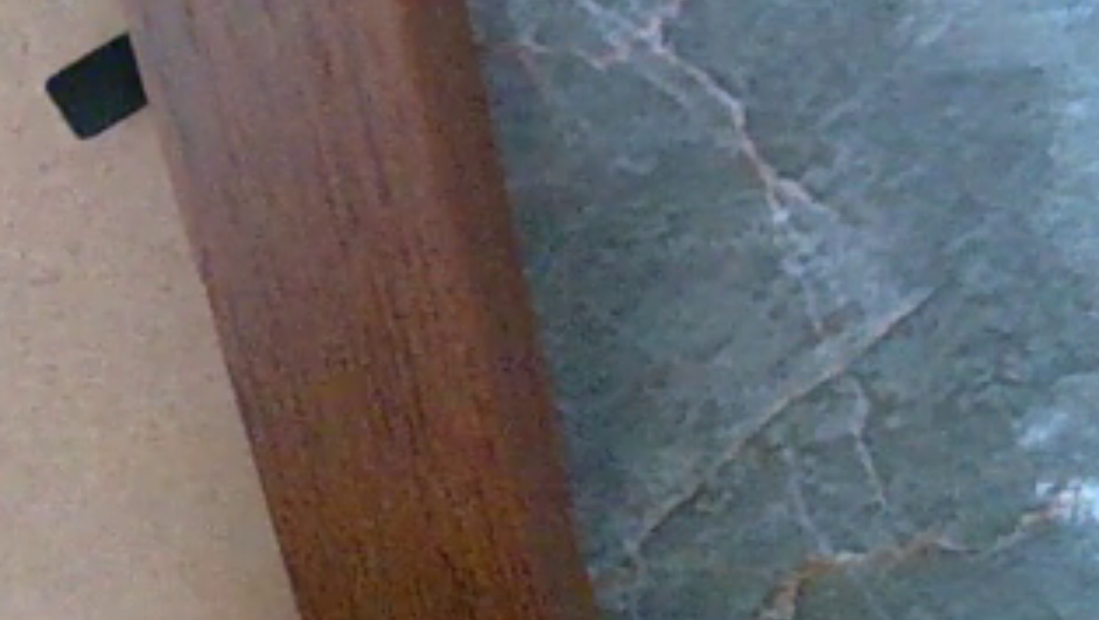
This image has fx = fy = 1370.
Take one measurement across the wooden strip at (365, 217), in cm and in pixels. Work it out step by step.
Real size ≈ 1.8 cm
Endpoints: (202, 263), (502, 179)
Size in pixels = √((502 - 202)² + (263 - 179)²) = 312 px
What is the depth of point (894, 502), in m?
0.092
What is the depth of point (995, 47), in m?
0.081
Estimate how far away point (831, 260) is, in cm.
8.7
